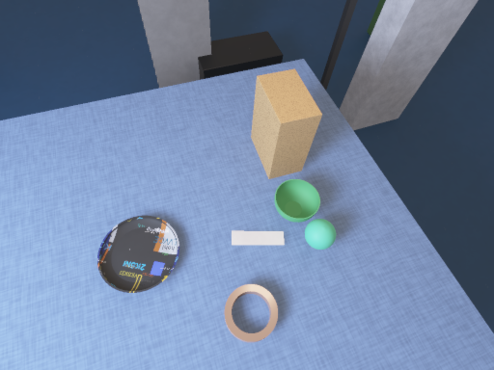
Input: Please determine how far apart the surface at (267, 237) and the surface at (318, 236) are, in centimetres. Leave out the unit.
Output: 11.6
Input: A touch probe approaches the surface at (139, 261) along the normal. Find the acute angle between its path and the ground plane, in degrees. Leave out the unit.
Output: 90
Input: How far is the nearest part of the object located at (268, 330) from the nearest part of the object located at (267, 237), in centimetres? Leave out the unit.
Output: 9.0
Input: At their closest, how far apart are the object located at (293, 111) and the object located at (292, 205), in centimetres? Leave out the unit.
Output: 4.3
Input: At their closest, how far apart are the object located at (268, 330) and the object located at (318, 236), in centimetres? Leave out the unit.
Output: 13.4
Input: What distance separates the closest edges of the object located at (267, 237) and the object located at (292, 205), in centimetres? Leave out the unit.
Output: 2.8
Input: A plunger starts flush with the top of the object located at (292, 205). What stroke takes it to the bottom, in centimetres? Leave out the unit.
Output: 5.2
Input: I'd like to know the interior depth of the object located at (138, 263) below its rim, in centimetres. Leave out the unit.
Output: 1.3
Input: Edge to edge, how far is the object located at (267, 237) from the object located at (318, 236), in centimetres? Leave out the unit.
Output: 4.7
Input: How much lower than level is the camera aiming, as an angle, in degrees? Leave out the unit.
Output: 59
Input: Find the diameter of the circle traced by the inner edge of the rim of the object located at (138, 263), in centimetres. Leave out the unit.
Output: 16.0
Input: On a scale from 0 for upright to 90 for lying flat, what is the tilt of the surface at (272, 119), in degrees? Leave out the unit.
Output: 1
